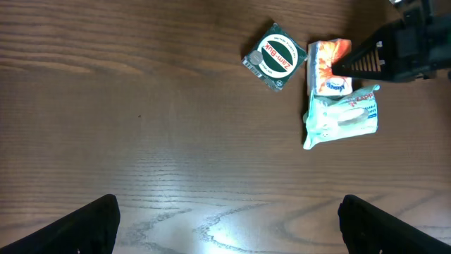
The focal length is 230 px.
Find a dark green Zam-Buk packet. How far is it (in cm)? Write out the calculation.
Location: (276, 57)
Edges: (259, 77), (292, 39)
Size in the image = sqrt((292 - 259)^2 + (77 - 39)^2) = 50 px
Actual size ≈ 6.6 cm
Depth = focal length * actual size / size in the image = 230 * 6.6 / 50 = 30.4 cm
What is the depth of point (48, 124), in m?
0.283
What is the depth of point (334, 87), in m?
0.305
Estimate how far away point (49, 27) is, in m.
0.276
